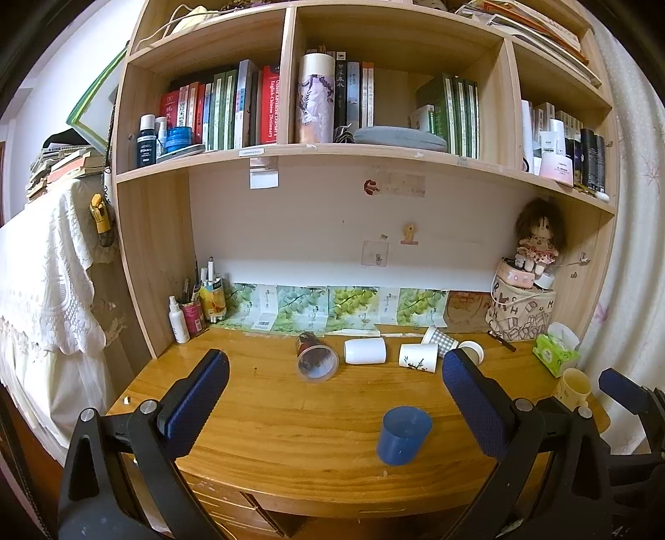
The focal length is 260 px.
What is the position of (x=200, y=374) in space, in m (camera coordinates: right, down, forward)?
(-0.051, 0.037, 0.084)

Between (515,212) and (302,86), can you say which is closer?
(302,86)

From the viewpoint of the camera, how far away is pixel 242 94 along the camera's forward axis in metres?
0.41

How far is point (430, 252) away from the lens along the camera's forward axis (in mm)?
683

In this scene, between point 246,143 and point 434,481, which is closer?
point 434,481

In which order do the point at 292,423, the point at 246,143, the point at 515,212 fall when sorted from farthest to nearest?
the point at 515,212 > the point at 246,143 > the point at 292,423

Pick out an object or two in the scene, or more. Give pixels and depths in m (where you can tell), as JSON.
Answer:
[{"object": "white cup", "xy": [364, 350], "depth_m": 0.548}, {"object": "blue plastic cup", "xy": [402, 435], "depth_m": 0.284}, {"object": "clear cup", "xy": [316, 361]}, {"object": "leaf-print paper cup", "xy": [418, 356], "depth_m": 0.519}]

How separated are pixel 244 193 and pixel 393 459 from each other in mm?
702

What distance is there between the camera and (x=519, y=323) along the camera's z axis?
58.9 centimetres

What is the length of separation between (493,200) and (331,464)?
0.76m

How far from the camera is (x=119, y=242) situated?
1.342ft

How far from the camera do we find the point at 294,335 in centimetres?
67.6

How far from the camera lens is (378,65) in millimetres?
473

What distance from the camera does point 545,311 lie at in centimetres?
56.4

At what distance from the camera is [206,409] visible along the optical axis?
0.08m

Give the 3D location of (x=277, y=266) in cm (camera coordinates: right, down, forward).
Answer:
(-16.0, -3.2, 72.6)

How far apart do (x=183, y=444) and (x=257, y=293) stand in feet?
2.37

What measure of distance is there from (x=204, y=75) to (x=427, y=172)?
2.041ft
